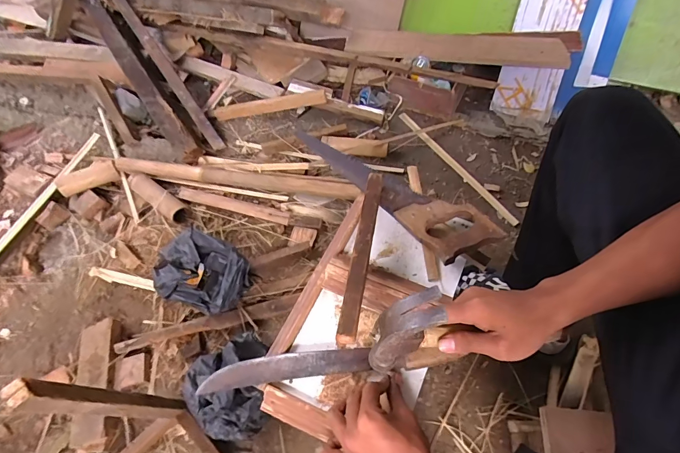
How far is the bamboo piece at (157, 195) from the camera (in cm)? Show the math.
Edges: (129, 176), (185, 220)
Actual size ≈ 18.3 cm
Apparent size = √((185 − 129)² + (220 − 176)²) = 71 px
Focal length ≈ 370 px
Depth = focal length × actual size ÷ apparent size = 370 × 18.3 ÷ 71 = 95.4 cm
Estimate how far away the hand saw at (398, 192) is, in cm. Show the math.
Edges: (302, 131), (454, 259)
Actual size ≈ 32.4 cm
Apparent size = √((454 − 302)² + (259 − 131)²) = 199 px
Depth = focal length × actual size ÷ apparent size = 370 × 32.4 ÷ 199 = 60.2 cm
